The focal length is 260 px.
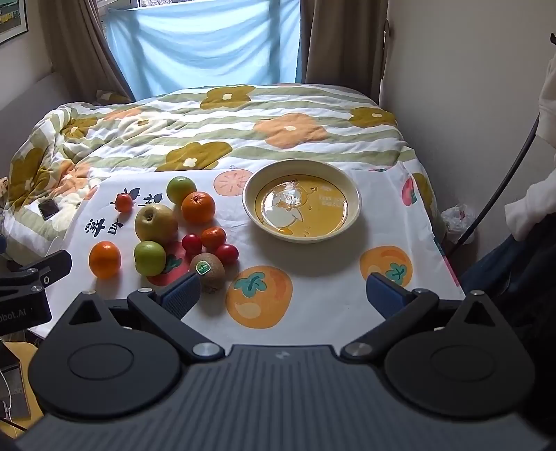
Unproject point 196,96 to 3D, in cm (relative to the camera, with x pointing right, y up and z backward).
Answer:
(-45.6, 63.0, -125.7)

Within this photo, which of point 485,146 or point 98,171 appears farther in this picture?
point 98,171

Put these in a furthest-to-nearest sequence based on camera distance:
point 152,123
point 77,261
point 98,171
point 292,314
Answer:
point 152,123
point 98,171
point 77,261
point 292,314

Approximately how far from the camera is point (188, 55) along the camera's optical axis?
140.2cm

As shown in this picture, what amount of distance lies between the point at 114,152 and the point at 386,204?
3.586ft

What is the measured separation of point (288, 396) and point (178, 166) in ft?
3.04

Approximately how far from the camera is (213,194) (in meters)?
0.48

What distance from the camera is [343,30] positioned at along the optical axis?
1.21 m

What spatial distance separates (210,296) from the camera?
0.34m

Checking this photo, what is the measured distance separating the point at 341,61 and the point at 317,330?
1.55m

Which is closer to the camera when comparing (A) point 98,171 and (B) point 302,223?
(B) point 302,223

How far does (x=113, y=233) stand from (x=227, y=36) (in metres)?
1.50

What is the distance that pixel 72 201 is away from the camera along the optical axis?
0.76 m

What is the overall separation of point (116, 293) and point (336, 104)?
1197 mm

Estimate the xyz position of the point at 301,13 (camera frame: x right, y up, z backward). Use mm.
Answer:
(119, 1182, -1199)

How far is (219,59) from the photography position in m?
1.46

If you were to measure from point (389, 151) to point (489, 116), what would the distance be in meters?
0.41

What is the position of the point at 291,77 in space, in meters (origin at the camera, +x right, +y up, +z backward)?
(0.073, 0.926, -1.597)

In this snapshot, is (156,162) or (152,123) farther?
(152,123)

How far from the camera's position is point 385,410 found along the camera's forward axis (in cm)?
3.5

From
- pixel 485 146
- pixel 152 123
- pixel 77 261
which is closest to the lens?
pixel 77 261

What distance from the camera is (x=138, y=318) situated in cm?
7.4

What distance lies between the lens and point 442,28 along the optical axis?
2.312ft
